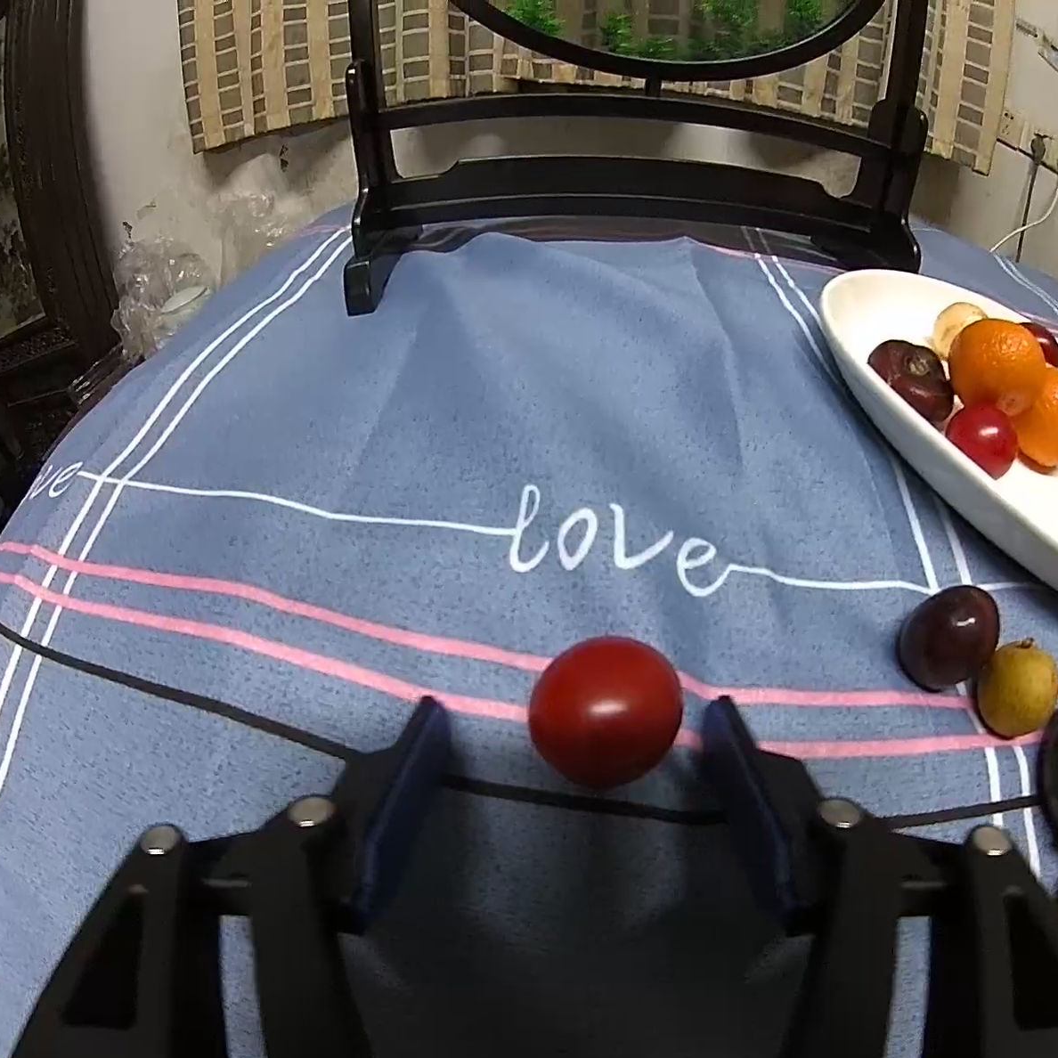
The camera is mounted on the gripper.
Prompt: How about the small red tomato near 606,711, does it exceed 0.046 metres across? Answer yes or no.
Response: no

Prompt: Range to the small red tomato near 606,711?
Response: 10.0 centimetres

